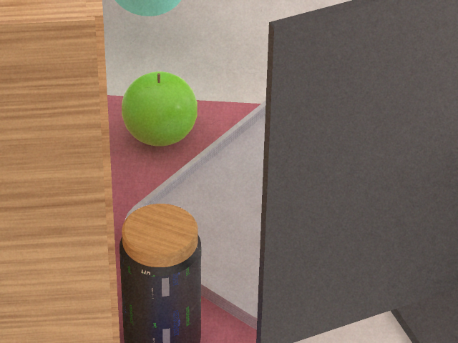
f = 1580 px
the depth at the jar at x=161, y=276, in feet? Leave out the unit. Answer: 4.1
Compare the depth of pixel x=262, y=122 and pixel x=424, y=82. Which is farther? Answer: pixel x=262, y=122
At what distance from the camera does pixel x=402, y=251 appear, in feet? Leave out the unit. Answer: 4.1
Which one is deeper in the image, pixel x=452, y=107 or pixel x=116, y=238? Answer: pixel x=116, y=238
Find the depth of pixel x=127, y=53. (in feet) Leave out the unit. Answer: 5.4
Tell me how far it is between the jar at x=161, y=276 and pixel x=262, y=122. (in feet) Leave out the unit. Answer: 1.1
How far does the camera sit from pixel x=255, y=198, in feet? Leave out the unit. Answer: 4.9
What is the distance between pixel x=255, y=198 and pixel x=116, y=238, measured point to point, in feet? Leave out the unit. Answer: 0.5
